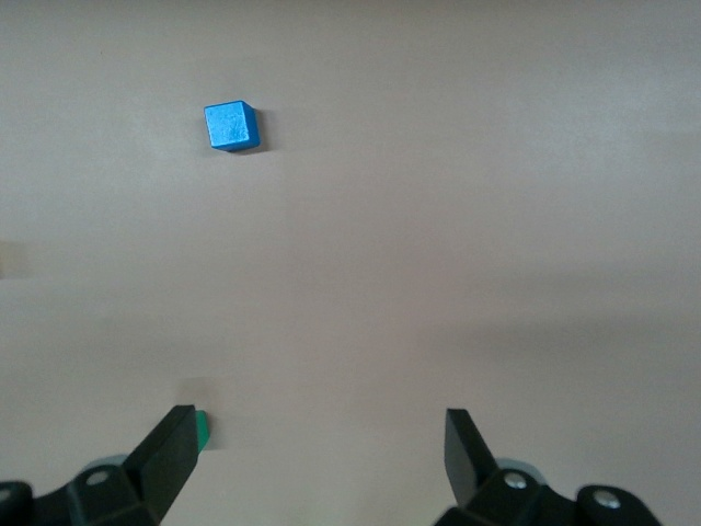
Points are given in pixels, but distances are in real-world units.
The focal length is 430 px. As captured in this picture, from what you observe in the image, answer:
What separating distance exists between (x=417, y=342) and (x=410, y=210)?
185mm

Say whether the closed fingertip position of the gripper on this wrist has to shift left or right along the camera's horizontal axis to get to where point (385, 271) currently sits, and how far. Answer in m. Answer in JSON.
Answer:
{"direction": "right", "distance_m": 0.054}

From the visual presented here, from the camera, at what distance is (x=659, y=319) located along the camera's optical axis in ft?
1.90

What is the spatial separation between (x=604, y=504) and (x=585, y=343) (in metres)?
0.57

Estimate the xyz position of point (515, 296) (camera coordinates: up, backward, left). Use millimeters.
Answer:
(-44, -581, -222)

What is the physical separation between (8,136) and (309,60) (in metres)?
0.42

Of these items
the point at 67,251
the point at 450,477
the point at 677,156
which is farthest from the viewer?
the point at 67,251

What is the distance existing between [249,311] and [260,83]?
1.001ft

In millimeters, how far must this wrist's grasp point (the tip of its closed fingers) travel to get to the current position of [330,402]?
479

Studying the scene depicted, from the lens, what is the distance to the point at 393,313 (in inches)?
23.30

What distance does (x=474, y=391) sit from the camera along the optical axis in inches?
23.98

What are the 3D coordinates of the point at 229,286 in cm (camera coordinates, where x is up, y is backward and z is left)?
(-3.1, -59.3, 17.3)

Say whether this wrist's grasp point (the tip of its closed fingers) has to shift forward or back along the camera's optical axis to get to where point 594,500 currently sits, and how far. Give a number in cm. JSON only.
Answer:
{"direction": "back", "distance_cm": 6.8}

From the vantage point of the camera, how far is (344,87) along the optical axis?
21.22 inches

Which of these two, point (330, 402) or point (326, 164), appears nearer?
point (326, 164)

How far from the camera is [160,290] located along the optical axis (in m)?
0.60

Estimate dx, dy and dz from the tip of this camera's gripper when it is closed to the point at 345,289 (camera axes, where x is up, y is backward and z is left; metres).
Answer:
(0.025, -0.424, 0.000)

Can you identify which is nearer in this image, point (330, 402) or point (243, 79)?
point (243, 79)

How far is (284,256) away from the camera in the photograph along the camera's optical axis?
582 millimetres

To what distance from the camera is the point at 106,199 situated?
22.70 inches

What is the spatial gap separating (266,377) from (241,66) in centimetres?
42.5

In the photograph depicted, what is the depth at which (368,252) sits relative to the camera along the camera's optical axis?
0.58 m

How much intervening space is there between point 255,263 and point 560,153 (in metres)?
0.43

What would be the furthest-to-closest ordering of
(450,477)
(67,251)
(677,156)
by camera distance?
(67,251), (677,156), (450,477)

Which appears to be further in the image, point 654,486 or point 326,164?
point 654,486

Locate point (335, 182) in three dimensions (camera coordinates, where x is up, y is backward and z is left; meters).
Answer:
(0.109, -0.562, 0.023)

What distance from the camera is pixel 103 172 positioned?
22.43 inches
